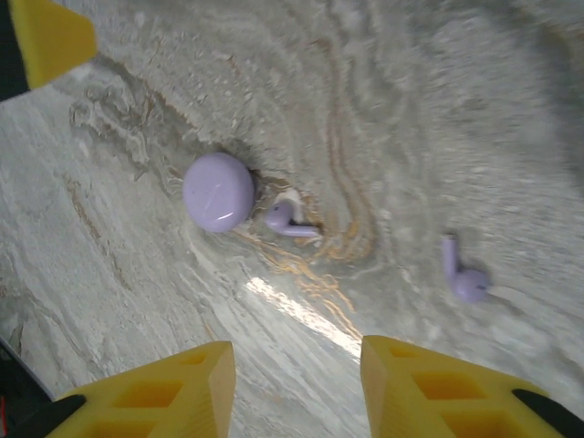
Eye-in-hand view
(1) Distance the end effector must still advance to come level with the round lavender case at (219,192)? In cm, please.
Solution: about 13.0 cm
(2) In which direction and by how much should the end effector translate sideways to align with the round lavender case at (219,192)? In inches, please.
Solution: 1.7 in left
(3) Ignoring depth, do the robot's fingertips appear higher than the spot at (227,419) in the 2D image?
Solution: yes
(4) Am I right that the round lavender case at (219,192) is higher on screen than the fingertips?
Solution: yes
